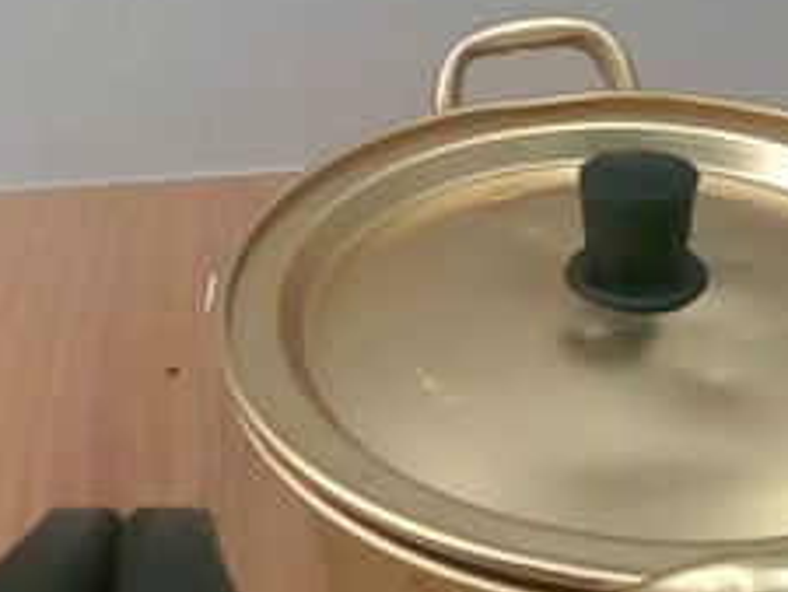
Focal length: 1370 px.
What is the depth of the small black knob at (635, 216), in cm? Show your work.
Actual span ≈ 3.3 cm
Endpoints: (635, 148), (635, 313)
Span in the image = 313 - 148 = 165 px
Distance = focal length · actual span / span in the image = 1370 · 3.3 / 165 = 27.4 cm
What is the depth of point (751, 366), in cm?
24.8
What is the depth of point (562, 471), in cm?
23.5
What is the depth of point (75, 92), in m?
0.473
